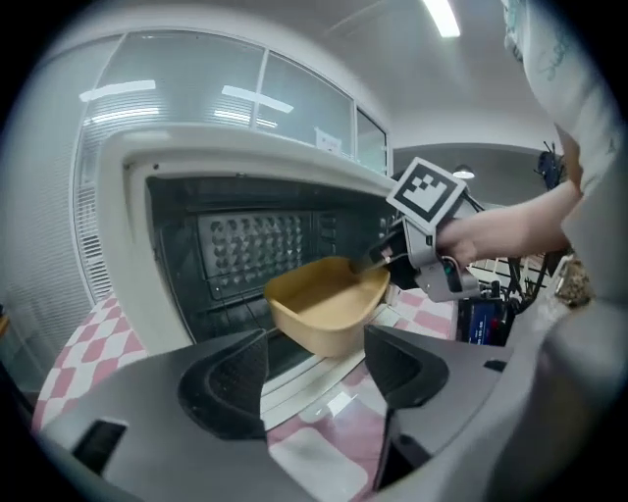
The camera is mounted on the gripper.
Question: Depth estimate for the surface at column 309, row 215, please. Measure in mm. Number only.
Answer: 412

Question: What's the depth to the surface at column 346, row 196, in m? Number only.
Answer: 0.194

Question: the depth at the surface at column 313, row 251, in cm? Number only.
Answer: 44.4

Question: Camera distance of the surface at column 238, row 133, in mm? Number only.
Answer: 64

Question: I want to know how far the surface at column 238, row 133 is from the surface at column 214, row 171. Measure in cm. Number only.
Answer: 2.5

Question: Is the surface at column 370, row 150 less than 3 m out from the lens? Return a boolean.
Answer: true

